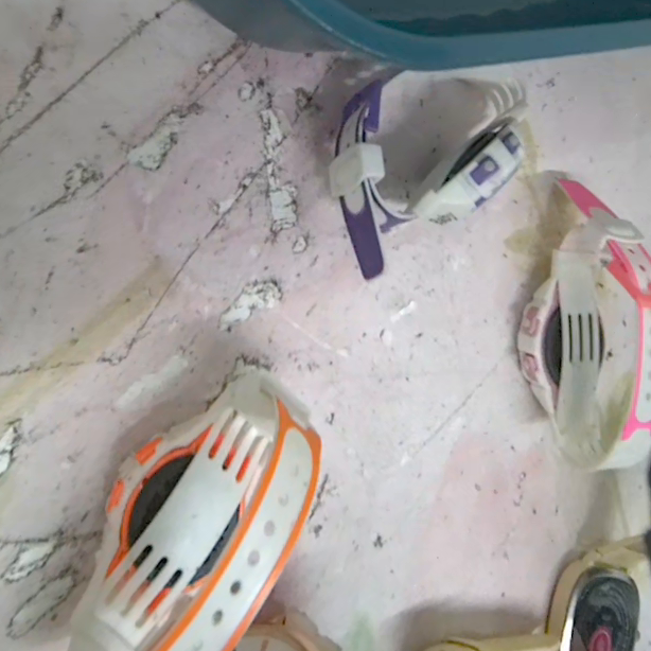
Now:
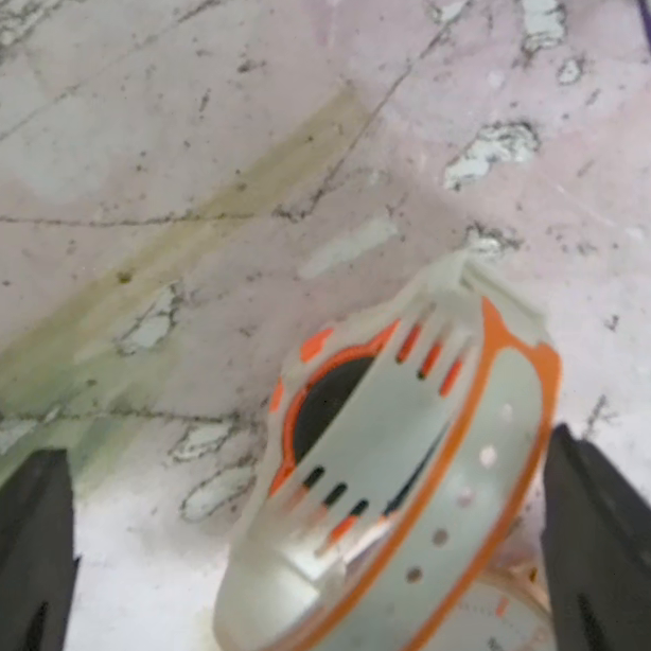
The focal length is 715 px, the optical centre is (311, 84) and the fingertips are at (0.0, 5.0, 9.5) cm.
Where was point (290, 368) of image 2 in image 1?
[128, 471]
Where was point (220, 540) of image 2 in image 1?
[46, 644]
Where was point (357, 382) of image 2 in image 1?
[180, 476]
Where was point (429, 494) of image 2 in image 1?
[233, 553]
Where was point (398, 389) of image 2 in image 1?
[208, 478]
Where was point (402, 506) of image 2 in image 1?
[209, 568]
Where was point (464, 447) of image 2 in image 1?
[260, 513]
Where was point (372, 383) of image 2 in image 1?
[191, 475]
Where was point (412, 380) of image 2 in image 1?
[218, 470]
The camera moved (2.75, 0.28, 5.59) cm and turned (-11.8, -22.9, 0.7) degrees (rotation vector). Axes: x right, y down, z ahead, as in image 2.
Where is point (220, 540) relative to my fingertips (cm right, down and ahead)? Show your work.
In image 1: (46, 644)
Lens distortion: small
Without the rotation = (46, 644) rotated by (11.8, 22.9, -0.7) degrees = (361, 415)
Shift in x = 361 - 220 = 141 px
Pixels from centre = 361 - 311 = 50 px
Depth = (focal length × move right - pixels from centre × move ahead) / shift = (715 × 2.75 - 50 × 5.59) / 141 = (1966.25 - 279.5) / 141 = 1686.75 / 141 = 12.0 cm
Right of the camera ≈ -1.5 cm
Down from the camera ≈ 7.2 cm
From the fingertips = (right, down, depth) - fingertips = (-1.5, 7.2, 12.0) - (0.0, 5.0, 9.5) = (-1.5, 2.2, 2.5) cm
If I closed now, would that point be between the fingertips? no
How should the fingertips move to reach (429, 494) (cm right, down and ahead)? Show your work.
In image 1: (233, 553)
Lens distortion: small, but non-square pixels can throw off triangulation
Estimated depth ≈ 9.0 cm
Right of the camera ≈ 1.5 cm
Down from the camera ≈ 4.8 cm
From the fingertips = (right, down, depth) - fingertips = (1.5, 4.8, 9.0) - (0.0, 5.0, 9.5) = (1.5, -0.2, -0.5) cm
If I closed now, would that point be between the fingertips? yes
